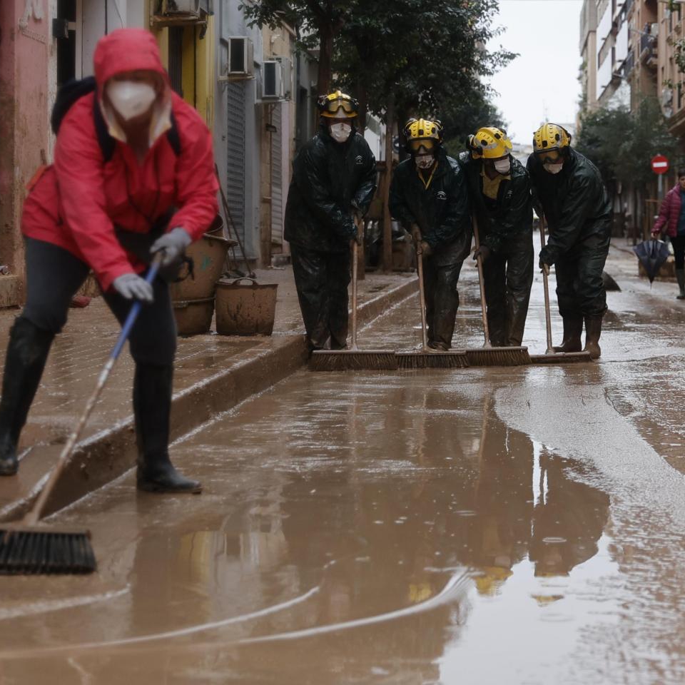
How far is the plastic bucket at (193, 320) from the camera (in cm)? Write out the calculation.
Endpoints: (173, 313), (213, 313)
True span: about 29.1 cm
Span in pixels = 213 - 173 = 40 px
Focal length: about 1400 px
Depth = focal length * true span / span in pixels = 1400 * 29.1 / 40 = 1018.5 cm
